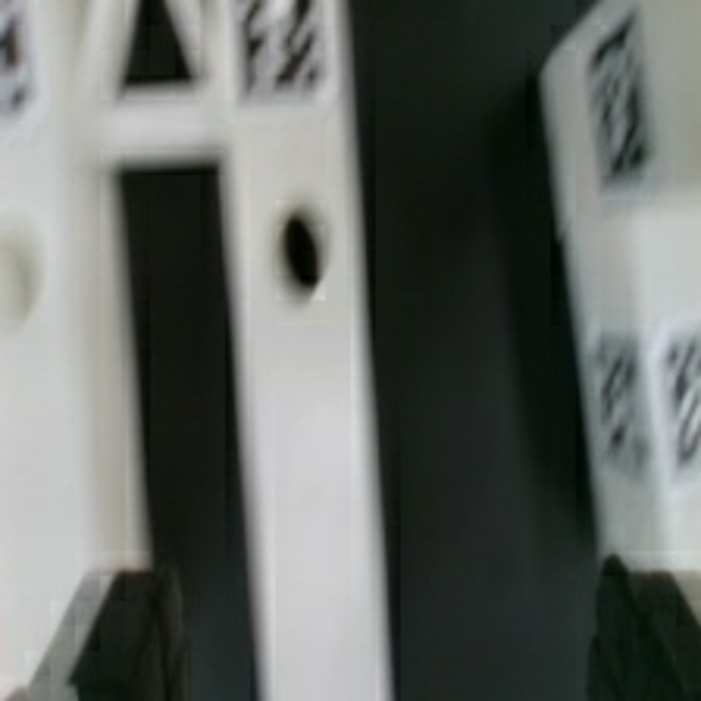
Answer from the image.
further back: pixel [665, 148] or pixel [445, 76] - pixel [445, 76]
the long white bar at [305, 408] distance from viewpoint - 5 in
depth at pixel [530, 251] - 6 in
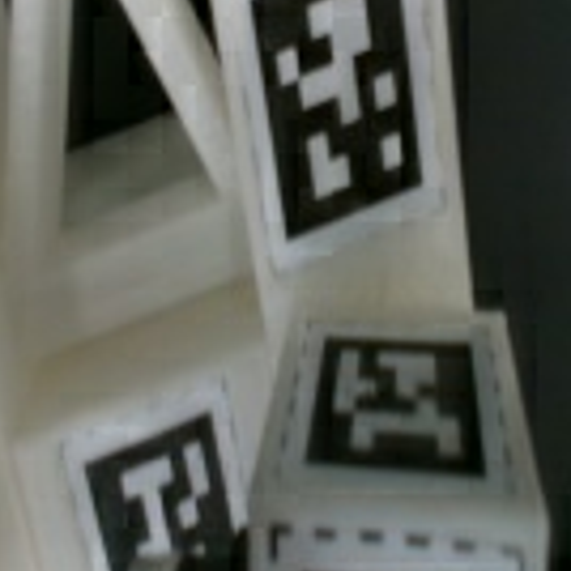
further back: pixel [487, 283] or pixel [372, 95] - pixel [487, 283]
pixel [219, 257] distance from viewpoint - 4 in
depth at pixel [381, 100] - 4 in
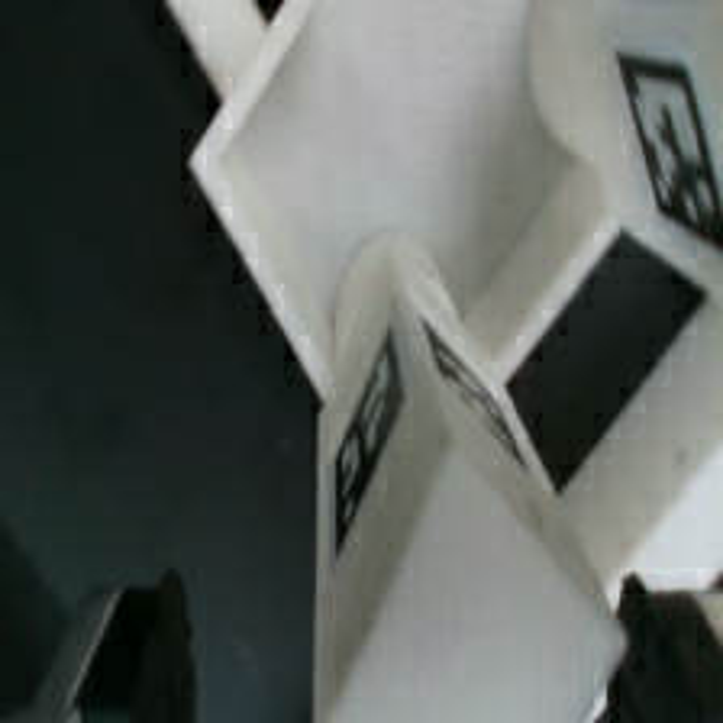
further back: the tagged white bar at [437, 453] or pixel [343, 263] - pixel [343, 263]
pixel [17, 488] distance from viewpoint - 6 in
depth at pixel [637, 505] - 6 in
